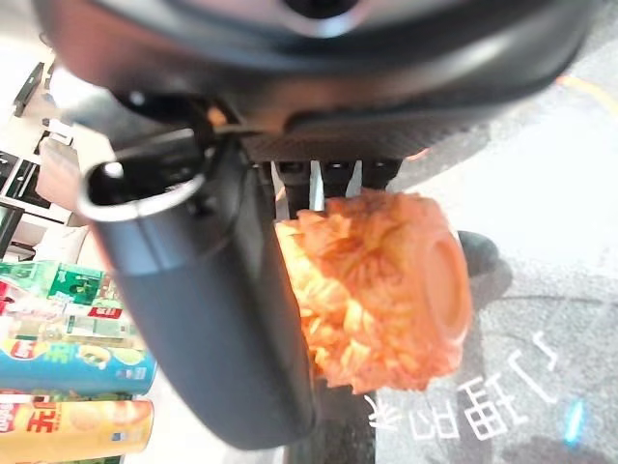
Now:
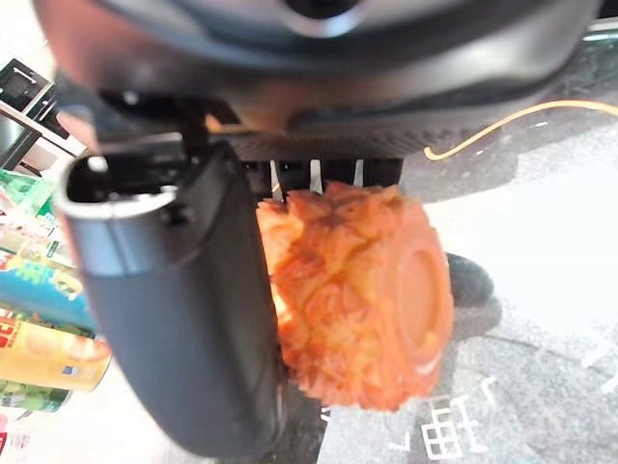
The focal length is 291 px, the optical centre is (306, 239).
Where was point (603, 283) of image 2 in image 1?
[598, 221]
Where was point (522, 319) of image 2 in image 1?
[532, 274]
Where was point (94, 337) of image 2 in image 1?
[131, 398]
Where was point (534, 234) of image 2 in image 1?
[521, 190]
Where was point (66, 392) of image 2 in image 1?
[119, 458]
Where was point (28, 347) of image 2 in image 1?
[74, 425]
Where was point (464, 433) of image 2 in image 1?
[508, 396]
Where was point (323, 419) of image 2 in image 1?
[372, 418]
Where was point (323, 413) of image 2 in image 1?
[370, 412]
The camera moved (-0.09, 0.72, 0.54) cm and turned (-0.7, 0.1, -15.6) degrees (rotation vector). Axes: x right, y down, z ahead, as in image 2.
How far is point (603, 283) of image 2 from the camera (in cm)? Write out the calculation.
Same point in image 1: (598, 221)
Lens distortion: small
Without the rotation = (598, 221) rotated by (0.7, -0.1, 15.6) degrees = (591, 296)
Disparity in y = 296 − 283 = 13 px
Pixels from centre = 296 − 239 = 57 px
Depth = (focal length × move down − pixels from centre × move ahead) / disparity = (291 × 0.72 − 57 × 0.54) / 13 = (209.52 − 30.78) / 13 = 178.74 / 13 = 13.7 cm
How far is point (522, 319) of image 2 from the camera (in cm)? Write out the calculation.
Same point in image 1: (532, 274)
Lens distortion: small
Without the rotation = (532, 274) rotated by (0.7, -0.1, 15.6) degrees = (513, 330)
Disparity in y = 330 − 319 = 11 px
Pixels from centre = 330 − 239 = 91 px
Depth = (focal length × move down − pixels from centre × move ahead) / disparity = (291 × 0.72 − 91 × 0.54) / 11 = (209.52 − 49.14) / 11 = 160.38 / 11 = 14.6 cm
